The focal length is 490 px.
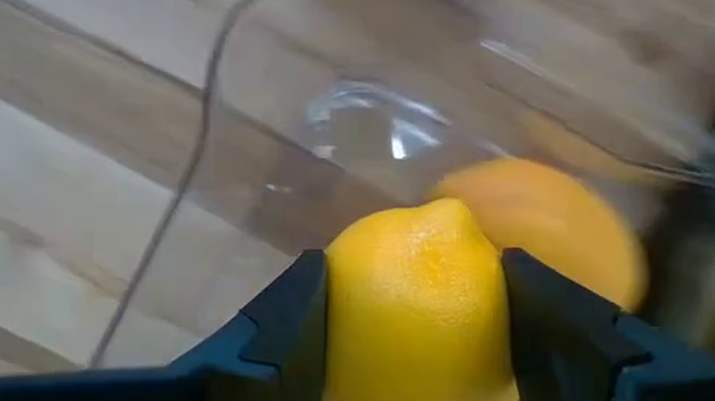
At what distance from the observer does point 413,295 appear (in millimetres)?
99

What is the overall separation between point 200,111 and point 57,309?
10.9cm

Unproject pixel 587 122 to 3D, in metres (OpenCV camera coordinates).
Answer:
(0.102, -0.035, 0.212)

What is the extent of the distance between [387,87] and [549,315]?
14.8cm

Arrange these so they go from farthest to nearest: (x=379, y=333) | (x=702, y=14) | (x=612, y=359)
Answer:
(x=702, y=14)
(x=379, y=333)
(x=612, y=359)

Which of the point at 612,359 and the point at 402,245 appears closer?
the point at 612,359

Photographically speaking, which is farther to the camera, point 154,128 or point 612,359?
point 154,128

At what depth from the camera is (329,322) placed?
9.4cm

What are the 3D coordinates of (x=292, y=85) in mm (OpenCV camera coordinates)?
(-27, -49, 210)

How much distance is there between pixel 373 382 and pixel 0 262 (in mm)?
200

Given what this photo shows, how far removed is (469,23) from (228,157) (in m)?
0.118

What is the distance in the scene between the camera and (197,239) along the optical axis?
0.220m

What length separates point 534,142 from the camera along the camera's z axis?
0.699 ft

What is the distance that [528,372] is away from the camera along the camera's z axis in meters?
0.090

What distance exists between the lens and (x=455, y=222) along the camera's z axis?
0.106 metres

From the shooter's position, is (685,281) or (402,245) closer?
(402,245)

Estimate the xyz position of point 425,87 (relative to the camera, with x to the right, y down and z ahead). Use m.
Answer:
(0.029, -0.049, 0.210)

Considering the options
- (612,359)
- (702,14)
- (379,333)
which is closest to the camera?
(612,359)

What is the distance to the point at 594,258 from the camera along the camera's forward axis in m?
0.171

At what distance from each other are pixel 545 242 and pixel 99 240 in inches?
7.28

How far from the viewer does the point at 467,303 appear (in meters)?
0.099

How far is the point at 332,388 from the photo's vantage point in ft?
0.330

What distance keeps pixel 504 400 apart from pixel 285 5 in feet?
0.564
